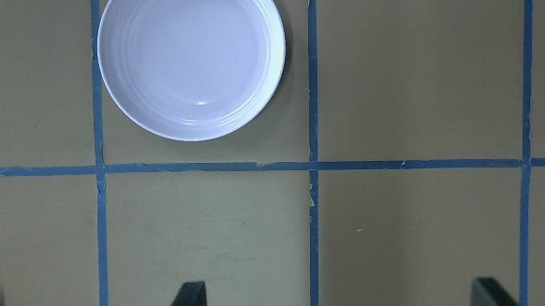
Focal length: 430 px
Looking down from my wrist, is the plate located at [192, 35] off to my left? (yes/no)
yes
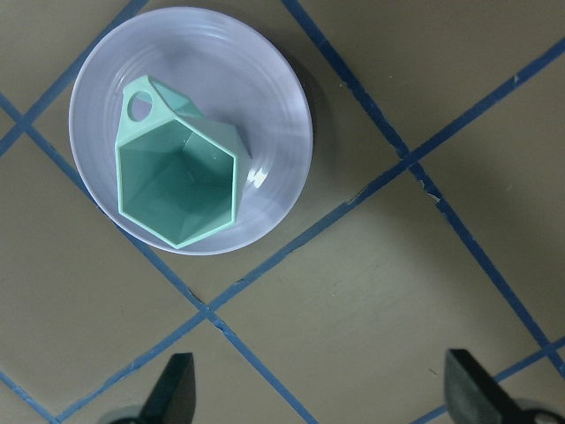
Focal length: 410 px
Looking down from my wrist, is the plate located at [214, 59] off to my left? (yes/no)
yes
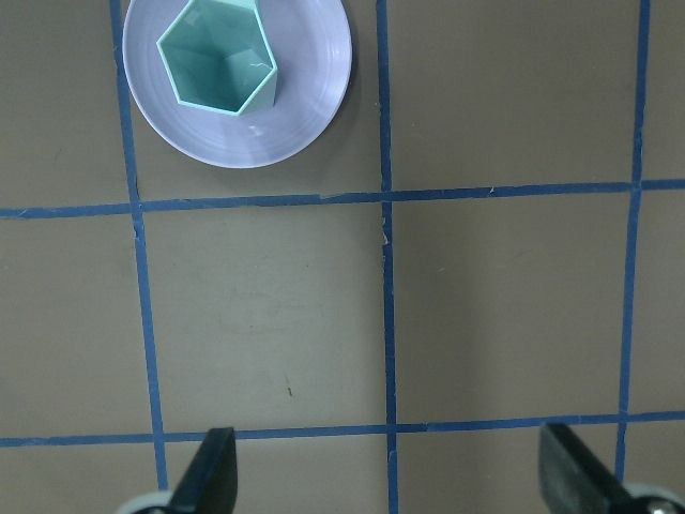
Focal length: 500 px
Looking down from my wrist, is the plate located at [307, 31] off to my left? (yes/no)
yes
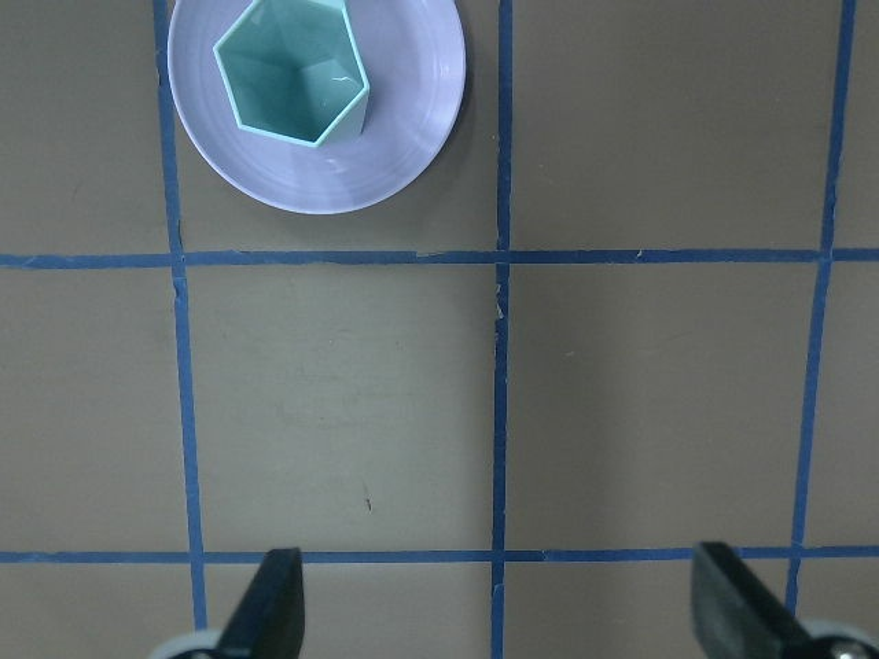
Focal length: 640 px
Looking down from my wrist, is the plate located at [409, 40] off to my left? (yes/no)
yes
